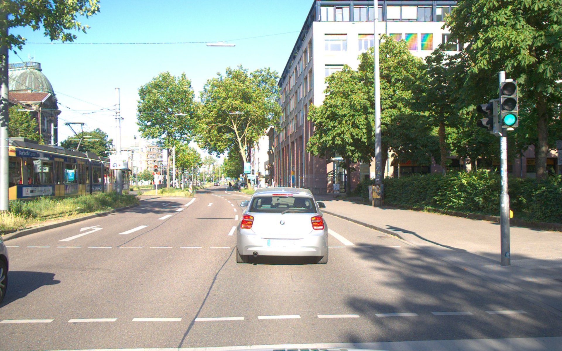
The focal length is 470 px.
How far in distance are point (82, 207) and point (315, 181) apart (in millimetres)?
31216

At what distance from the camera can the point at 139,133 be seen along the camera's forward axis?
180 feet

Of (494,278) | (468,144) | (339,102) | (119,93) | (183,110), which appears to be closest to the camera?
(494,278)

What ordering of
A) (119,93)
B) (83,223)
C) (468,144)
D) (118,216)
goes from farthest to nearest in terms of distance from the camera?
(468,144) → (119,93) → (118,216) → (83,223)

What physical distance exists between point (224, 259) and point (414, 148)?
22.2m

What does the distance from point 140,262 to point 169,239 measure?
3926 millimetres

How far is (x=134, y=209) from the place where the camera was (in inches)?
1116

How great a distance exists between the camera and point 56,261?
947 cm

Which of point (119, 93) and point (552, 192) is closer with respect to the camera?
point (552, 192)

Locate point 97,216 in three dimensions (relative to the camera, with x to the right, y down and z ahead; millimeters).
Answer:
(-8036, 1804, 20202)

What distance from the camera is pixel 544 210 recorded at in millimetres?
14003

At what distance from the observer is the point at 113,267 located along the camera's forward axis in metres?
8.94

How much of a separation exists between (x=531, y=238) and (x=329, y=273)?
6800 millimetres

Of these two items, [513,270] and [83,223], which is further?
[83,223]

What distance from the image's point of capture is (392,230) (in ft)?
48.9

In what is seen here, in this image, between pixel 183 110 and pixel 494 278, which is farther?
pixel 183 110

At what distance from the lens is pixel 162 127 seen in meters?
53.7

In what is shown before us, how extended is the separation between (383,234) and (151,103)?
41002 mm

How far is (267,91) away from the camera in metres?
75.1

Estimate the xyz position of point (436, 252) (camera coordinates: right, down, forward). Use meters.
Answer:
(3.45, 1.74, 10.76)

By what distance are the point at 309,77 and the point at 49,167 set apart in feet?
116

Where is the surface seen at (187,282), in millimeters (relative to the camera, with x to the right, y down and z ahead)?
(-1587, 1702, 7654)

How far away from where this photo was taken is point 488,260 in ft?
31.3
